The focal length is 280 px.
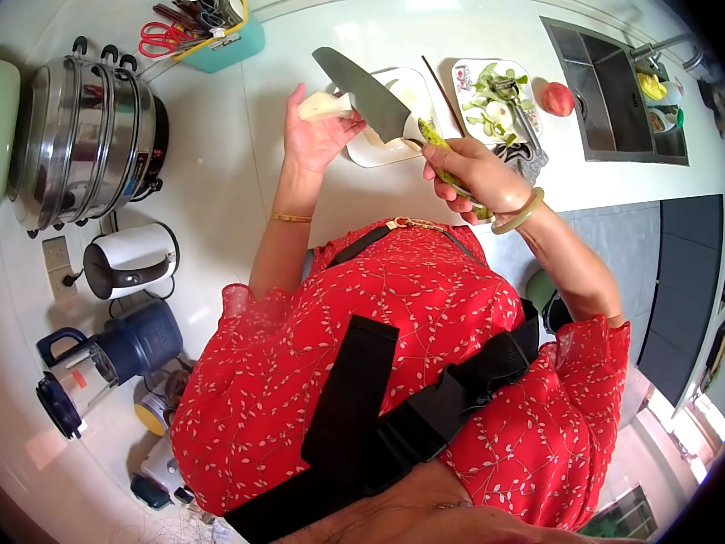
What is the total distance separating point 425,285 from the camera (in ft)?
0.693

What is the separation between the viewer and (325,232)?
0.569m

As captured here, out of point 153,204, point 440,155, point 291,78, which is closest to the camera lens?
point 440,155

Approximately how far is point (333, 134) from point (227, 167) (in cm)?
34.1

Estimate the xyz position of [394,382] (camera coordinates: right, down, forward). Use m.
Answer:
(0.020, 0.067, 0.160)

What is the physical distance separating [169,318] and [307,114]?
66.7 centimetres

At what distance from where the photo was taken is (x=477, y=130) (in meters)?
0.473

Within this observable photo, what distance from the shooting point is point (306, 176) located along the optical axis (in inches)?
13.46

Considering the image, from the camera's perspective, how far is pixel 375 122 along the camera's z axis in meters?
0.269

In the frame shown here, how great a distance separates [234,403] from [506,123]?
0.630 meters

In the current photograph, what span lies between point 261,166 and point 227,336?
436 mm

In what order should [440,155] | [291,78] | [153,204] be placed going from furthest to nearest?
[153,204]
[291,78]
[440,155]

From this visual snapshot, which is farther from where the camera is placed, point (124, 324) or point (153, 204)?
point (153, 204)

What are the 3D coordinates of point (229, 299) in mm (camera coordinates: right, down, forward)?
(-155, 34, 300)

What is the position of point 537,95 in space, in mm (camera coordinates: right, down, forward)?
(417, -393, 450)

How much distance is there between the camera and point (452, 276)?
0.219 metres

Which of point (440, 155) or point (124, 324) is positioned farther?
point (124, 324)

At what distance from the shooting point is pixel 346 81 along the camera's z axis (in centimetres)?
26.4

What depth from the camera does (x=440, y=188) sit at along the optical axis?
25.6 cm

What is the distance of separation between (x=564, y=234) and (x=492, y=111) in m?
0.382

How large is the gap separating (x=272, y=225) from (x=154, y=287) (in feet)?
1.787

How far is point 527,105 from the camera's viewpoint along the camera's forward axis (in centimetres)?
44.4
